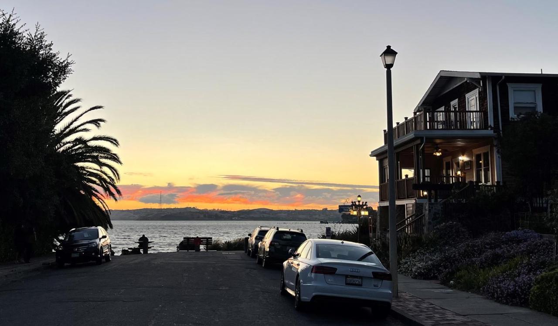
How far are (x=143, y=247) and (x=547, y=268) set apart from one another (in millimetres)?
31593

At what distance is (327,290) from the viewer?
10688 mm

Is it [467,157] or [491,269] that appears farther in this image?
[467,157]

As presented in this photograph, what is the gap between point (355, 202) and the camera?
40469mm

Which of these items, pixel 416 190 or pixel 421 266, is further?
pixel 416 190

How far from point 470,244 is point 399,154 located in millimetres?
14712

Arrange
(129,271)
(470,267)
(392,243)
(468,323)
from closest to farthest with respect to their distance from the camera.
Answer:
(468,323) < (392,243) < (470,267) < (129,271)

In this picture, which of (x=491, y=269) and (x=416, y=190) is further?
(x=416, y=190)

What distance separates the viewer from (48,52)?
63.4 ft

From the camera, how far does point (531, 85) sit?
27.6 m

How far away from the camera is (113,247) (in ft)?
246

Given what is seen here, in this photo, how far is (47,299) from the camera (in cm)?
1253

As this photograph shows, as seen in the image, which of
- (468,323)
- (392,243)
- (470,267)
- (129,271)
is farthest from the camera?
(129,271)

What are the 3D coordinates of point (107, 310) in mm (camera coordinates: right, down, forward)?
(-3356, 2871, 10961)

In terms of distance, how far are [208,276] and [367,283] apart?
8085 mm

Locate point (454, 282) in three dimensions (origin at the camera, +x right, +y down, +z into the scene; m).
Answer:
(4.68, 3.20, 15.02)

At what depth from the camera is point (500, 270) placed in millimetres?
13727

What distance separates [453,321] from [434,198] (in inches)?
638

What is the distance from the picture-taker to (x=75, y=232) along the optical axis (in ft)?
79.8

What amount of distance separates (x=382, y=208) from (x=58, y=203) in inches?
731

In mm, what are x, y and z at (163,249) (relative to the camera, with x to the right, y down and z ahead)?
(-13053, 9808, 63344)

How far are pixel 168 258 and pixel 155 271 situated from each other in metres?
8.44

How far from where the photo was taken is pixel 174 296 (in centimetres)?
1290
